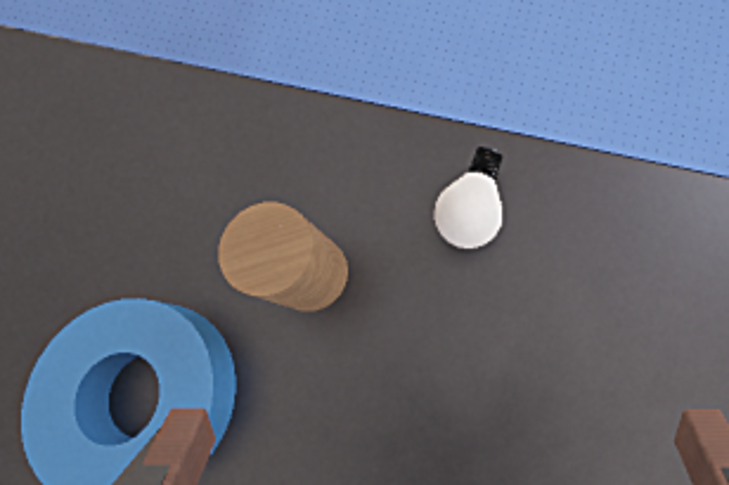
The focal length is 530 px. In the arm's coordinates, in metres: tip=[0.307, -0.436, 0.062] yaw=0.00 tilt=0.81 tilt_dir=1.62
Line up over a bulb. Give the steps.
Bulb: at (472, 202)
Going straight down, the gripper lands at: (457, 397)
Gap right in the picture ≈ 0.008 m
Gap up in the picture ≈ 0.070 m
Picture right, in the arm's axes = (cos(yaw), sin(yaw)) = (cos(0.00), sin(0.00)) = (1.000, 0.000)
Picture up, in the arm's axes = (-sin(yaw), cos(yaw)) = (0.000, 1.000)
Move = gap right * picture right + gap up * picture up = 0.008 * (1.000, 0.000) + 0.070 * (0.000, 1.000) = (0.008, 0.070) m
New position = tip + move = (0.307, -0.436) + (0.008, 0.070) = (0.315, -0.366) m
Distance to move = sqrt(0.008^2 + 0.070^2) = 0.070 m
Already lined up (within 0.02 m)? 0.070 >= 0.02, so no
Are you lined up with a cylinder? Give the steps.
Cylinder: at (282, 259)
Going straight down, the gripper lands at: (457, 397)
Gap right in the picture ≈ -0.054 m
Gap up in the picture ≈ 0.045 m
Picture right, in the arm's axes = (cos(yaw), sin(yaw)) = (cos(0.00), sin(0.00)) = (1.000, 0.000)
Picture up, in the arm's axes = (-sin(yaw), cos(yaw)) = (0.000, 1.000)
Move = gap right * picture right + gap up * picture up = -0.054 * (1.000, 0.000) + 0.045 * (0.000, 1.000) = (-0.054, 0.045) m
New position = tip + move = (0.307, -0.436) + (-0.054, 0.045) = (0.253, -0.391) m
Distance to move = sqrt((-0.054)^2 + 0.045^2) = 0.070 m
Lined up (within 0.02 m)? 0.070 >= 0.02, so no
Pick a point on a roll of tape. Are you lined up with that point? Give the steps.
Roll of tape: at (86, 377)
Going straight down, the gripper lands at: (457, 397)
Gap right in the picture ≈ -0.137 m
Gap up in the picture ≈ 0.008 m
Picture right, in the arm's axes = (cos(yaw), sin(yaw)) = (cos(0.00), sin(0.00)) = (1.000, 0.000)
Picture up, in the arm's axes = (-sin(yaw), cos(yaw)) = (0.000, 1.000)
Move = gap right * picture right + gap up * picture up = -0.137 * (1.000, 0.000) + 0.008 * (0.000, 1.000) = (-0.137, 0.008) m
New position = tip + move = (0.307, -0.436) + (-0.137, 0.008) = (0.170, -0.428) m
Distance to move = sqrt((-0.137)^2 + 0.008^2) = 0.137 m
Lined up (within 0.02 m)? 0.137 >= 0.02, so no
